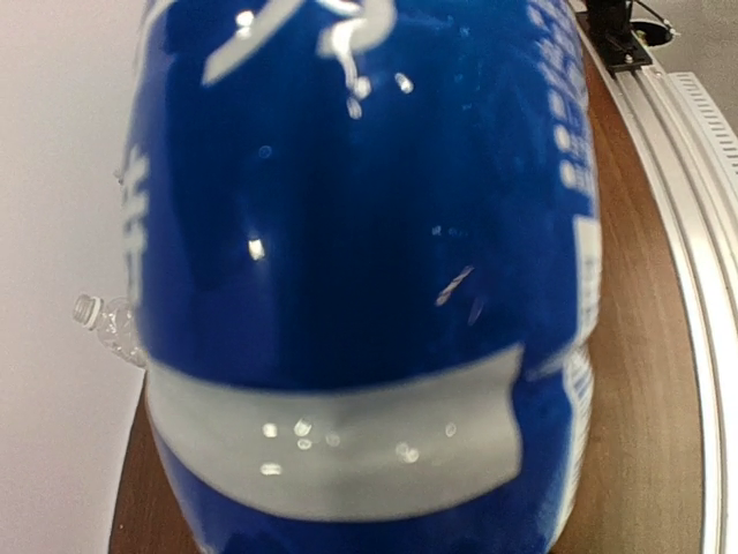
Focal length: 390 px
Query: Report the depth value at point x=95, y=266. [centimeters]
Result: Approximately 50.3 centimeters.
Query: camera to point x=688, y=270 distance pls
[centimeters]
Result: Approximately 26.0 centimeters.
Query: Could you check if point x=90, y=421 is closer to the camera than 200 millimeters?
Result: No.
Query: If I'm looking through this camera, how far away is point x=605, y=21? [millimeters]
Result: Approximately 390 millimeters.
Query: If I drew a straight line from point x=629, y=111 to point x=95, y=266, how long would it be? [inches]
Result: Approximately 30.7 inches.
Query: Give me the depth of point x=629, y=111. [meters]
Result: Approximately 0.360 meters.
